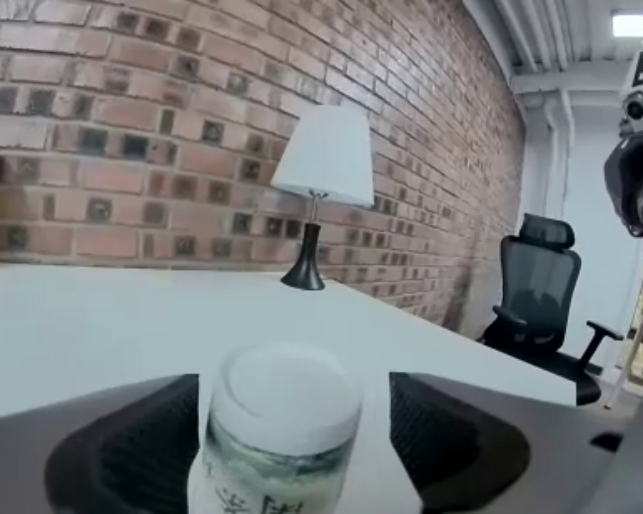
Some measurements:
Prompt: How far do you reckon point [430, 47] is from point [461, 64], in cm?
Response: 36 centimeters

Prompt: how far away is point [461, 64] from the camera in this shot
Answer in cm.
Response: 106 centimeters

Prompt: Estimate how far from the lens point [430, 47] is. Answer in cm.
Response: 86 centimeters

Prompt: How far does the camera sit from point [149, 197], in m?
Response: 0.40 meters

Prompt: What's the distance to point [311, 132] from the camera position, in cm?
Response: 44 centimeters

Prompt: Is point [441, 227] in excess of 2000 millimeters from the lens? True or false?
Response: False

